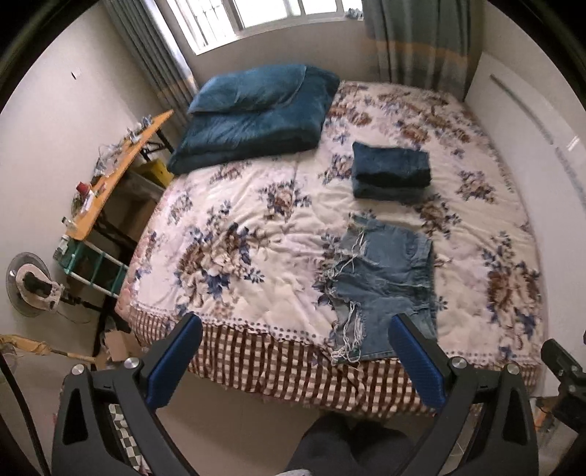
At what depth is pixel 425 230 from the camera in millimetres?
661

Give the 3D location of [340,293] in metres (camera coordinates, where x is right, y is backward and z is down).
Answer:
(0.131, -0.611, 0.128)

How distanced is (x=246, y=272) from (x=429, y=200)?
70.9cm

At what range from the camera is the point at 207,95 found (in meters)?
0.99

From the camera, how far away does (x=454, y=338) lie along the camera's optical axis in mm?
481

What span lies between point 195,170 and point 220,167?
0.17 m

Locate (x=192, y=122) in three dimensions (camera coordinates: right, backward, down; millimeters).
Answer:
(-579, -1021, -710)

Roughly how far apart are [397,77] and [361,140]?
898mm

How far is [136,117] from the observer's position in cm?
145.4

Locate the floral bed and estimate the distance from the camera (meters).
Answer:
(256, 249), 0.738 meters

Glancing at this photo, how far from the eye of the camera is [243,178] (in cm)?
92.0

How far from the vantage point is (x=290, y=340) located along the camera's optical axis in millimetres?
570

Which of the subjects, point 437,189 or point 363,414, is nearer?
point 363,414

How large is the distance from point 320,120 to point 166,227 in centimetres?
87.7

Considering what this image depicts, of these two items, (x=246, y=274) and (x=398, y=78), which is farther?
(x=398, y=78)

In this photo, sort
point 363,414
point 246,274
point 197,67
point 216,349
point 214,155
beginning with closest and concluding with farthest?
point 363,414
point 216,349
point 246,274
point 214,155
point 197,67

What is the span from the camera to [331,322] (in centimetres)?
58.0

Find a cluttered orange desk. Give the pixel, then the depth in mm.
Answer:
[110,176], 1099 mm

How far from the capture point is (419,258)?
0.61 metres
